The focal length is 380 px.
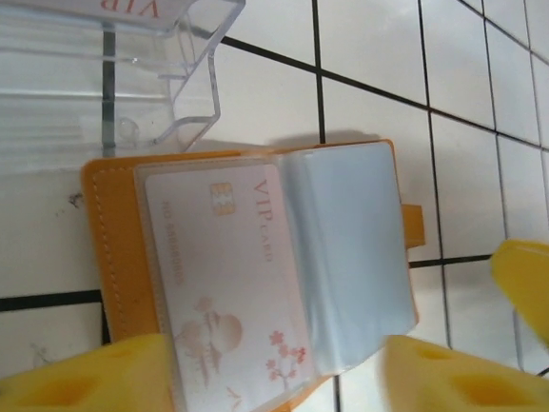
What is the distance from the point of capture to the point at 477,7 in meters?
0.316

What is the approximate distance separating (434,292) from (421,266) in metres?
0.020

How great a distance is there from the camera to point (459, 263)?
248 millimetres

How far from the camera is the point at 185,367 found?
0.381ft

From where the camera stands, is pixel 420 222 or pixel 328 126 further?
pixel 420 222

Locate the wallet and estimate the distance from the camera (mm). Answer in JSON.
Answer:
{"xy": [110, 251], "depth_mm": 108}

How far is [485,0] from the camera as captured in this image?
329mm

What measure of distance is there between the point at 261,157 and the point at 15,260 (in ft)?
0.291

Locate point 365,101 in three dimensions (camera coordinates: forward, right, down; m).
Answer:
(0.209, 0.050, -0.058)

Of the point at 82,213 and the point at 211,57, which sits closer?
the point at 82,213

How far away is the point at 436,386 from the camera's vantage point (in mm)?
66

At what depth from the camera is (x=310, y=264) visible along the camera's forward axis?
0.154 metres

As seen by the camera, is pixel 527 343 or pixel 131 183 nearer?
pixel 131 183

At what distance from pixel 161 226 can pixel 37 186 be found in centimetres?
3.7

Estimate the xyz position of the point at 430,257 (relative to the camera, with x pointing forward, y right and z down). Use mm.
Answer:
(229, 95, 31)

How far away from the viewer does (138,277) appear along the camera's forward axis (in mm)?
111

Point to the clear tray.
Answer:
(196, 75)

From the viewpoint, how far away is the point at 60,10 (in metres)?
0.100

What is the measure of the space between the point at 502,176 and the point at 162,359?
1.015 feet
